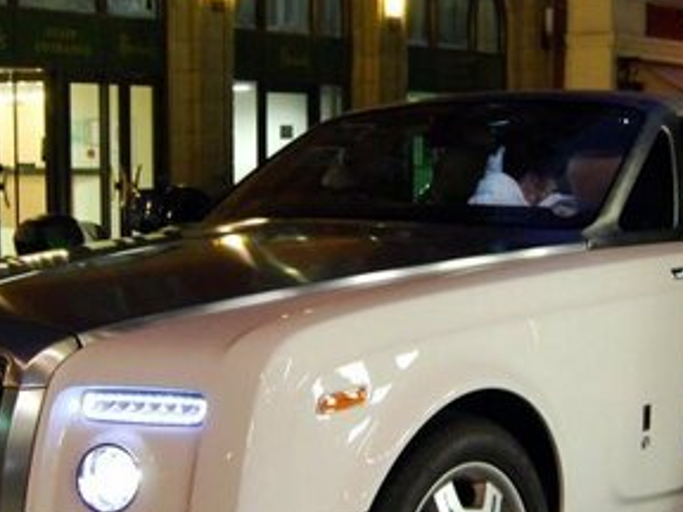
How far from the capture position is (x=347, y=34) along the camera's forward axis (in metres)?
20.7

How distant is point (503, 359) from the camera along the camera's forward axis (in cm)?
426

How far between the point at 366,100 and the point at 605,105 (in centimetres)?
1552

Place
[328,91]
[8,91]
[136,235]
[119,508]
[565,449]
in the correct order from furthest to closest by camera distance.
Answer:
1. [328,91]
2. [8,91]
3. [136,235]
4. [565,449]
5. [119,508]

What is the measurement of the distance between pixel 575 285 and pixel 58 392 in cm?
163

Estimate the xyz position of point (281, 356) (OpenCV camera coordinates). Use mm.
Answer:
(-132, 221, 3626)

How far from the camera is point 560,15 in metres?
25.3

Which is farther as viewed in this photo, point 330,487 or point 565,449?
point 565,449

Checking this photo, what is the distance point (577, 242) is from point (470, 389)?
0.93m

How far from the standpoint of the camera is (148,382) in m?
3.61

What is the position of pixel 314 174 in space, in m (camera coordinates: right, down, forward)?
(-0.09, -0.29, 5.82)

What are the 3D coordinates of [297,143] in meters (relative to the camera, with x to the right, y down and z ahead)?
(-0.16, -0.41, 6.15)

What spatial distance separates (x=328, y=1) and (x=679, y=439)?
15871mm

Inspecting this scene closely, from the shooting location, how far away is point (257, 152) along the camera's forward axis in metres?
19.5

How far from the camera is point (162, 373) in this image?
11.9 ft

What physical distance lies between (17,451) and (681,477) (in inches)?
91.7

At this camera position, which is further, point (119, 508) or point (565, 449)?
point (565, 449)

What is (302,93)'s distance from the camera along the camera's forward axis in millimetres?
20167

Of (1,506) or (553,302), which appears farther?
(553,302)

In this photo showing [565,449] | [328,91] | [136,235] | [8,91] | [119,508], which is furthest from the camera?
[328,91]

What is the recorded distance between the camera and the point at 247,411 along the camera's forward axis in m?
3.55

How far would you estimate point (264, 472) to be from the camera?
3.56m

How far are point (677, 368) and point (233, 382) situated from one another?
1.99 meters
